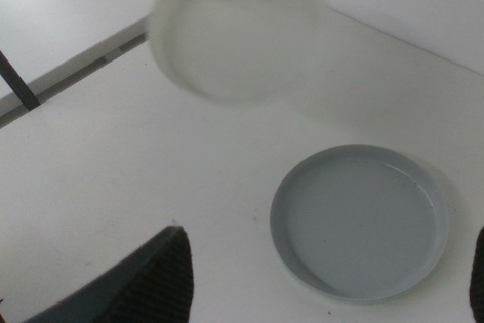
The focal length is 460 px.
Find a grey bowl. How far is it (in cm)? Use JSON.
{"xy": [359, 223], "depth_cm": 48.9}
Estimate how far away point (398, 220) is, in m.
0.487
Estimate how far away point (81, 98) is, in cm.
66.3
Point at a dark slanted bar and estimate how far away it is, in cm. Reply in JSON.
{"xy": [4, 67], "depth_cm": 59.0}
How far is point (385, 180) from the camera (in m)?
0.524
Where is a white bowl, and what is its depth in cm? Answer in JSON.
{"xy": [236, 25], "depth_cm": 49.0}
